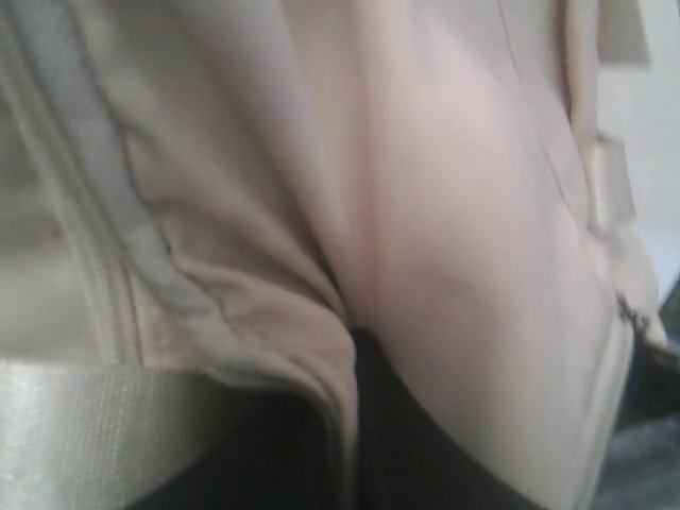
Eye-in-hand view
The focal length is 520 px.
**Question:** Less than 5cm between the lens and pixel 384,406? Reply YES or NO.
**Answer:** NO

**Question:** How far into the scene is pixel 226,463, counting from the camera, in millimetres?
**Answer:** 67

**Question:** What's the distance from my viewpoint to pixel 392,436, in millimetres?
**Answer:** 77

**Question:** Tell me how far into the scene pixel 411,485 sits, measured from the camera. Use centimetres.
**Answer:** 6.4

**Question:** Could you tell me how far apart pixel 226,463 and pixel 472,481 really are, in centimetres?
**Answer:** 3.1

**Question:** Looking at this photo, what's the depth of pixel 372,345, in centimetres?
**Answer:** 11.0

